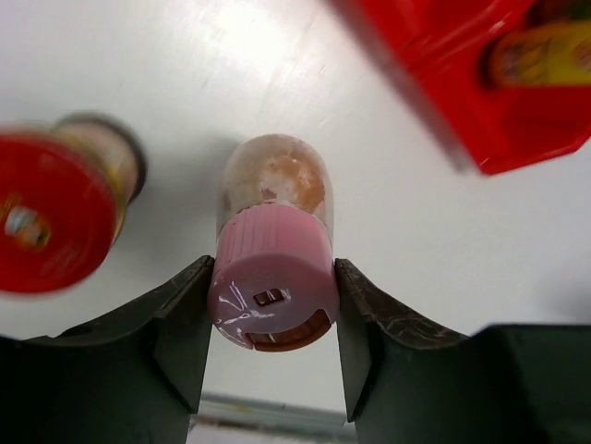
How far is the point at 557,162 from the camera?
0.357 m

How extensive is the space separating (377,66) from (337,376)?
302mm

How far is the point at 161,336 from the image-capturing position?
3.43 inches

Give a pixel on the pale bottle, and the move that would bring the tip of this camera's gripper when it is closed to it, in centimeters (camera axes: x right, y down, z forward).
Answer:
(274,277), offset (0.1, 0.0, -3.1)

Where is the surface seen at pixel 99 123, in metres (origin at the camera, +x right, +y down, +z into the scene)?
(-0.130, -0.070, 0.247)

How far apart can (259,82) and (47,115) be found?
0.145 metres

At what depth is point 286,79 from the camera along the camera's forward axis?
268mm

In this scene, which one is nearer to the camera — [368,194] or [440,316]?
[368,194]

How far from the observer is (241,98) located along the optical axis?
26.5 centimetres

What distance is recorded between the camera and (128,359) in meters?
0.071

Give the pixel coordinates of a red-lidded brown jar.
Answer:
(51, 222)

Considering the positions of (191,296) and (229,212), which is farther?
(229,212)

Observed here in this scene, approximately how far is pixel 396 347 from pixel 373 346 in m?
0.018

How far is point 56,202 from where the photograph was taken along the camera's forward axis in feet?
0.437

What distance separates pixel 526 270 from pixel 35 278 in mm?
446

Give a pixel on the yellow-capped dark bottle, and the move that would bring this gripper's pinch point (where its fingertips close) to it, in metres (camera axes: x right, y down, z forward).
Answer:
(545,50), offset (0.181, -0.136, 0.096)

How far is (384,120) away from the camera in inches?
11.72

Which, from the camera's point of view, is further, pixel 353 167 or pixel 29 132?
pixel 353 167

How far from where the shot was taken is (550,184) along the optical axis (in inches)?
14.37

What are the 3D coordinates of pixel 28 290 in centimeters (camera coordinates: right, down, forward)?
(-10.3, 2.6, 14.2)
